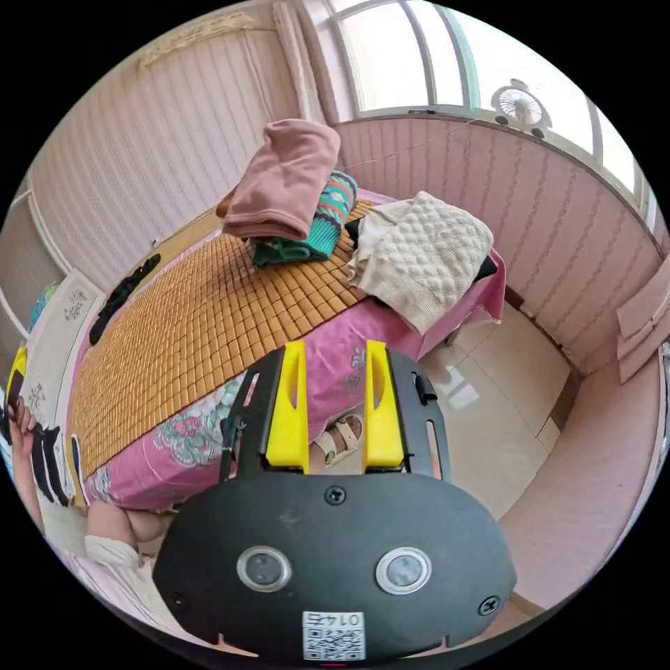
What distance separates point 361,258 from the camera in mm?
358

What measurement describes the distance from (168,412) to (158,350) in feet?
0.70

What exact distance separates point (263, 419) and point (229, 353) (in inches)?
13.69

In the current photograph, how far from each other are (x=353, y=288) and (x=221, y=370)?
30.6 centimetres

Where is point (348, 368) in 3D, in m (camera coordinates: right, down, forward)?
(0.026, 0.044, 0.321)

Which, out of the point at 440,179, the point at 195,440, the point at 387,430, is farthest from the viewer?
the point at 440,179

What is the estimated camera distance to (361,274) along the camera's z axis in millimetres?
369

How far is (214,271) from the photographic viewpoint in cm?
56.7

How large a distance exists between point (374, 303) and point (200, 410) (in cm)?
38.7

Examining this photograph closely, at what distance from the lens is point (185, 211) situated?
1183 mm

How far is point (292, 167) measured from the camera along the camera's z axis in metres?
0.32

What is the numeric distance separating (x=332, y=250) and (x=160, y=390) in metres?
0.54

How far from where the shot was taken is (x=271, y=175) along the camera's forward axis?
332 millimetres

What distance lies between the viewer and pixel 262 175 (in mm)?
336

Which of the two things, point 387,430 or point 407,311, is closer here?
point 387,430

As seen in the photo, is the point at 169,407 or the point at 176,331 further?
the point at 176,331

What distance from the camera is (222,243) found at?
0.69 meters

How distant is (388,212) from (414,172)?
892 mm

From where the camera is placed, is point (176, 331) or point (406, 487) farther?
point (176, 331)

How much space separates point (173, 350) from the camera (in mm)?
404

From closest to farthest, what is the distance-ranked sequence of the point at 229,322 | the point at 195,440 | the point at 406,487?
the point at 406,487 < the point at 195,440 < the point at 229,322

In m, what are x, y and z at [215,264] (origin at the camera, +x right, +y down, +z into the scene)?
(-0.418, -0.271, 0.593)

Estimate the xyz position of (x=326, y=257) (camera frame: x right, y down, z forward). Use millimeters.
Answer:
(-16, -196, 434)
